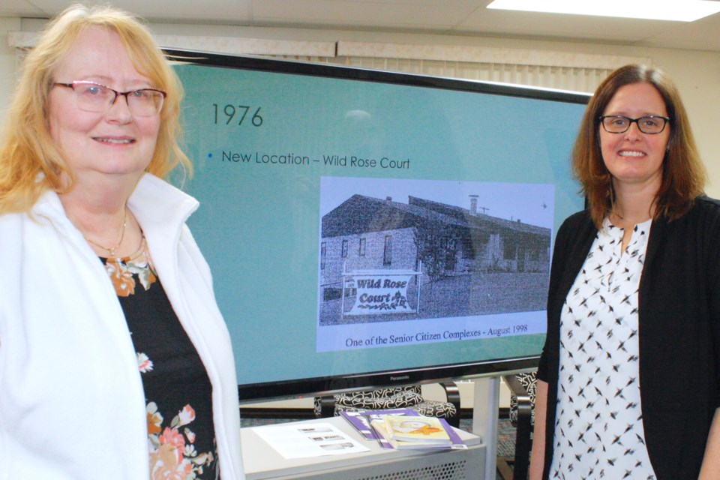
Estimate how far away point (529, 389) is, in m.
3.799
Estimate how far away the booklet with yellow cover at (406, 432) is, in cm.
200.2
